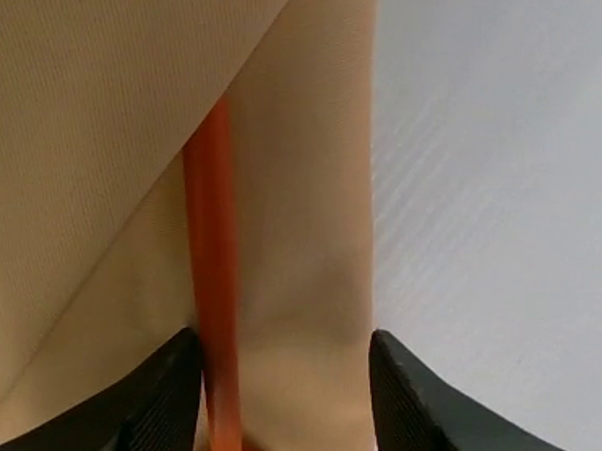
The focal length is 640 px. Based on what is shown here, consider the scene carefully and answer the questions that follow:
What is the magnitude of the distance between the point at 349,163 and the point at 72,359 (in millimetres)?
77

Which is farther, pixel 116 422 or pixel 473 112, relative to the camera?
pixel 473 112

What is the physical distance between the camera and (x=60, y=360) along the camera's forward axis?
0.14m

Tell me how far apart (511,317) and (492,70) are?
0.252ft

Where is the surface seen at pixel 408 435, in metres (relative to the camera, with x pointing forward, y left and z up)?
(0.100, -0.017, -0.034)

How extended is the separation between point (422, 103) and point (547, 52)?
0.104 ft

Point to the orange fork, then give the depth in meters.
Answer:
(208, 250), 0.135 meters

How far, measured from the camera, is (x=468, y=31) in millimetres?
139

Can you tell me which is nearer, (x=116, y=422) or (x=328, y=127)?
(x=116, y=422)

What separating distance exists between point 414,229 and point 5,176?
0.09 metres

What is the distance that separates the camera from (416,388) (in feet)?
0.34

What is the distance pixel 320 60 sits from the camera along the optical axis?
12.5cm

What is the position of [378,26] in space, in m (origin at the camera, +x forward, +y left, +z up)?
(0.132, -0.016, 0.040)

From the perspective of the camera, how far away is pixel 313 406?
0.16 meters

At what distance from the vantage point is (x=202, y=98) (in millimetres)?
123

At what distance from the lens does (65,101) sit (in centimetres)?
11.7

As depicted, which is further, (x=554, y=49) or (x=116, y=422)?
(x=554, y=49)

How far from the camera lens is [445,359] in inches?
7.37
